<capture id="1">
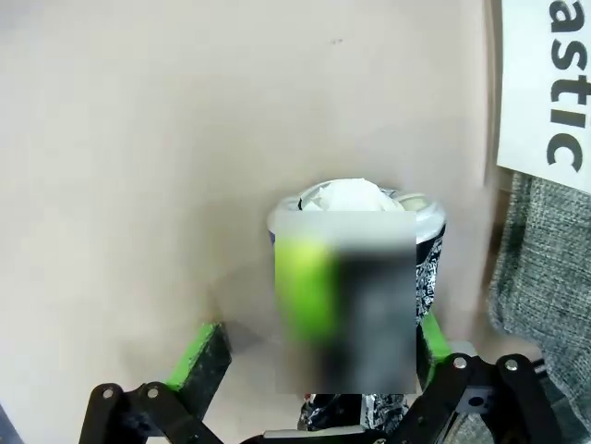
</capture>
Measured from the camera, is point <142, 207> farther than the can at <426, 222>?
yes
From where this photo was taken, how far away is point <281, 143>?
The distance between the camera and point <281, 143> comes out to 122 mm.
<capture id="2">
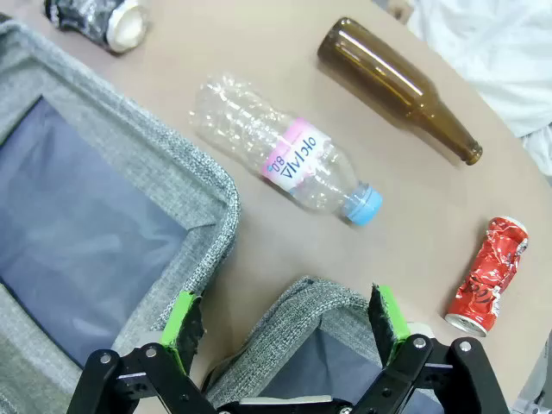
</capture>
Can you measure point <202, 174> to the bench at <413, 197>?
Measured point to point, point <202, 174> and the bench at <413, 197> are 211 mm apart.
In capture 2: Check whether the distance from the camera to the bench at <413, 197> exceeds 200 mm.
yes
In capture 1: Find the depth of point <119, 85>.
In camera coordinates, point <119, 85> has a depth of 110 mm.
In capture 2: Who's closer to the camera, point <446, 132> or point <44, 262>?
Between point <446, 132> and point <44, 262>, the one more in the foreground is point <44, 262>.
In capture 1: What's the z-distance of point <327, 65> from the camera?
The estimated depth of point <327, 65> from the camera is 116 mm.
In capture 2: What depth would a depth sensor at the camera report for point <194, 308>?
Along the camera's viewing axis, point <194, 308> is 124 mm out.
